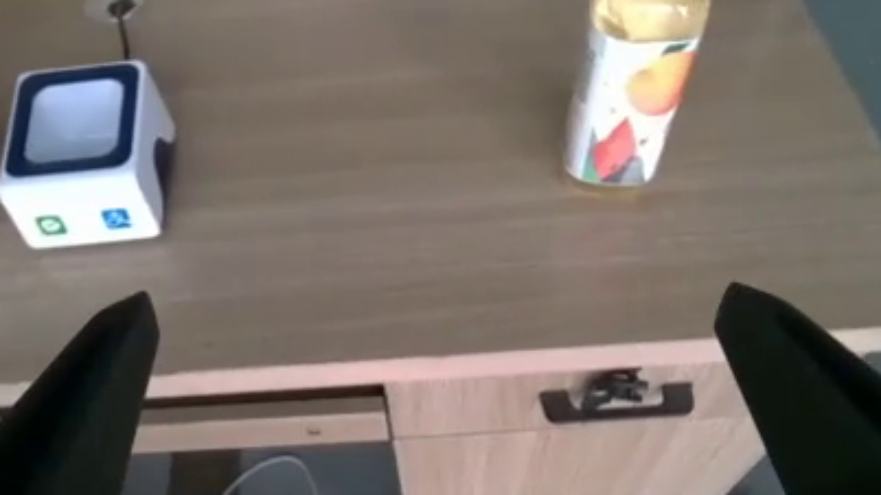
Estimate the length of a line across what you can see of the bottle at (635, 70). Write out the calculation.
Real size ~ 5.8 cm
Endpoints: (586, 61), (687, 80)
Size in pixels = sqrt((687 - 586)**2 + (80 - 61)**2) = 103 px
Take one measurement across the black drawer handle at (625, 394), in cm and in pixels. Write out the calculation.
Real size ~ 10.3 cm
Endpoints: (540, 401), (691, 390)
Size in pixels = sqrt((691 - 540)**2 + (401 - 390)**2) = 151 px
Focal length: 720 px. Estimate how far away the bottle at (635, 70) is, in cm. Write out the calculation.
Distance from the camera = focal length * real size / size in pixels = 720 * 5.8 / 103 = 40.5 cm
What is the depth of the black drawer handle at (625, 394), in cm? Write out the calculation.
Distance from the camera = focal length * real size / size in pixels = 720 * 10.3 / 151 = 49.1 cm
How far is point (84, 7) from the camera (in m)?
0.656
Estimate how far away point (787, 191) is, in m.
0.478
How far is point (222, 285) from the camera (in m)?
0.470
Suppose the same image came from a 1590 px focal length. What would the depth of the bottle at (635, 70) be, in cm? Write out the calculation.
Distance from the camera = focal length * real size / size in pixels = 1590 * 5.8 / 103 = 89.5 cm
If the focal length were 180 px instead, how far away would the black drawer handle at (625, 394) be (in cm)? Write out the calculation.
Distance from the camera = focal length * real size / size in pixels = 180 * 10.3 / 151 = 12.3 cm
